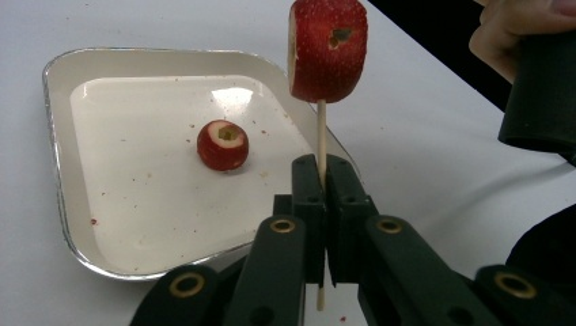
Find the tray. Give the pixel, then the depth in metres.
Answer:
(68,136), 0.147 metres

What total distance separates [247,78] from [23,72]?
141mm

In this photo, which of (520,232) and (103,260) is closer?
(103,260)

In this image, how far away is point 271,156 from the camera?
19.0 centimetres

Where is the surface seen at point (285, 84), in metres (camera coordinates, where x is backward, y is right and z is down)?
(-0.229, -0.002, -0.061)

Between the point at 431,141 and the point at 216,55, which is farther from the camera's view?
the point at 431,141

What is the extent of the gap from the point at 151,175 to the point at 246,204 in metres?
0.051

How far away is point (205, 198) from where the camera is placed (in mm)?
154

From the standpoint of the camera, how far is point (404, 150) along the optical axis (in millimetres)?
252

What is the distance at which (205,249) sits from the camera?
137 millimetres

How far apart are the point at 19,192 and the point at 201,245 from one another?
0.082 meters

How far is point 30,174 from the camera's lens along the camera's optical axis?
0.135 metres

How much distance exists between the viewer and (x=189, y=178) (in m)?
0.159

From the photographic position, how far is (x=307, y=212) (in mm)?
74

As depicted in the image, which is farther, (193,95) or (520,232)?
(520,232)

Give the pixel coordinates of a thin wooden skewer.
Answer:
(321, 128)

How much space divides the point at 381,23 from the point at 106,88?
1.405ft

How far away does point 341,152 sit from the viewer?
0.193 m

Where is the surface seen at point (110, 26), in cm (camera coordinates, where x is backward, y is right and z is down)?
(-22.8, -13.9, -10.7)
